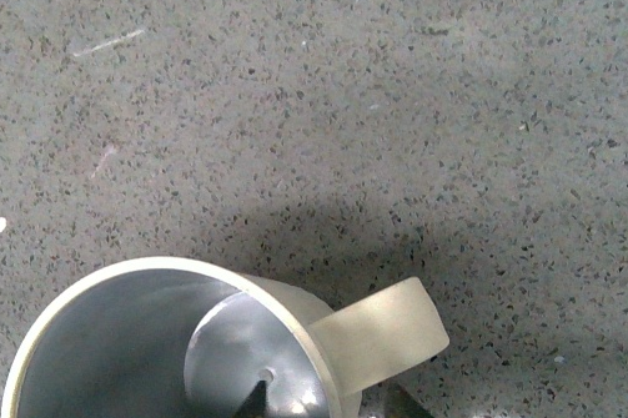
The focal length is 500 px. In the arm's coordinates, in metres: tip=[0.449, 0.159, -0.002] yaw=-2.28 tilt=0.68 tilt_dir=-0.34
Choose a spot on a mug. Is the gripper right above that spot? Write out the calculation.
Mug: at (134, 368)
Going straight down, the gripper lands at: (314, 393)
Error right in the picture ≈ -0.067 m
Error up in the picture ≈ -0.001 m
Picture right, in the arm's axes = (cos(yaw), sin(yaw)) = (cos(-2.28), sin(-2.28)) = (-0.651, -0.759)
Picture up, in the arm's axes = (-sin(yaw), cos(yaw)) = (0.759, -0.651)
Move = error right × picture right + error up × picture up = -0.067 × (-0.651, -0.759) + (-0.001) × (0.759, -0.651) = (0.043, 0.052) m
Target = tip + move = (0.449, 0.159) + (0.043, 0.052) = (0.492, 0.211) m
Length of the move = √(0.043² + 0.052²) = 0.067 m
Lined up (within 0.02 m)? 0.067 ≥ 0.02, so no
